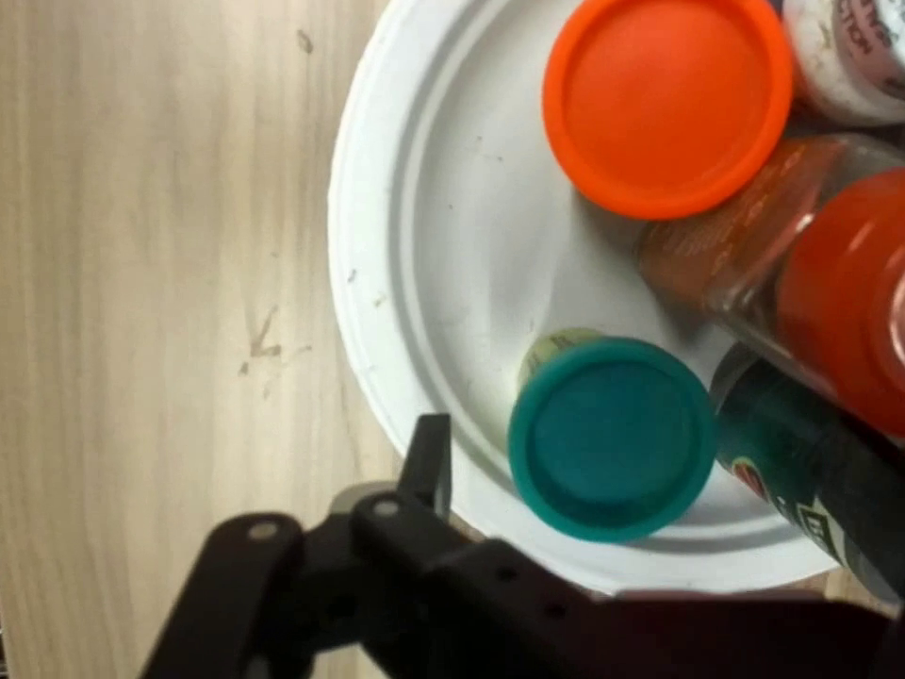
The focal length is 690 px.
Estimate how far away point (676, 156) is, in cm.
14.7
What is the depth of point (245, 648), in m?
0.08
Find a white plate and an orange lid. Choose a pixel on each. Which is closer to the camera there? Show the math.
White plate: pixel (482, 262), depth: about 20.4 cm
Orange lid: pixel (666, 83), depth: about 14.4 cm
Compare the depths: 14.4 < 20.4
Closer: orange lid
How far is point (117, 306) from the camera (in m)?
0.20
